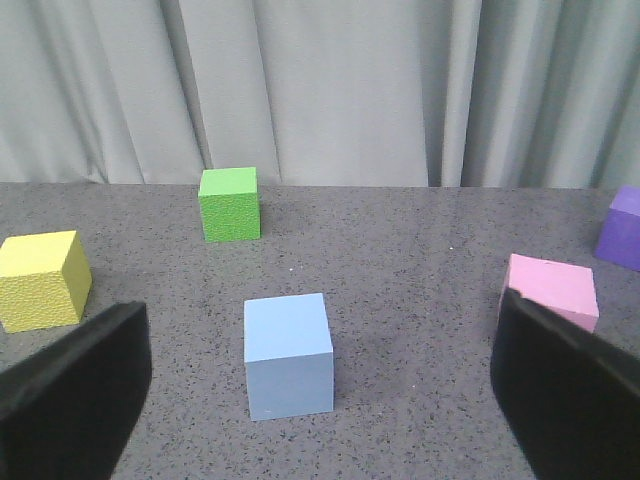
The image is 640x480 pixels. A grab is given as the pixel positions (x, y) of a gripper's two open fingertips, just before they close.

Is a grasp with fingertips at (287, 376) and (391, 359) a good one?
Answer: No

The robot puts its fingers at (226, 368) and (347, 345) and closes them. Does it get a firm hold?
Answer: Yes

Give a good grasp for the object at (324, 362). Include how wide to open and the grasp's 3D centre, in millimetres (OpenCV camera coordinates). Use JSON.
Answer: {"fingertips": [[232, 361], [342, 348]], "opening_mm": 81, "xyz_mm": [-24, 102, 364]}

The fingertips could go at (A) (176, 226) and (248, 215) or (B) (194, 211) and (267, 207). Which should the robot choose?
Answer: B

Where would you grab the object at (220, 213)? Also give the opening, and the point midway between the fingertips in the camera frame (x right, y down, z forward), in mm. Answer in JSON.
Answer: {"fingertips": [[194, 207], [268, 201]], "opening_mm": 82, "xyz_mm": [-101, -15, 555]}

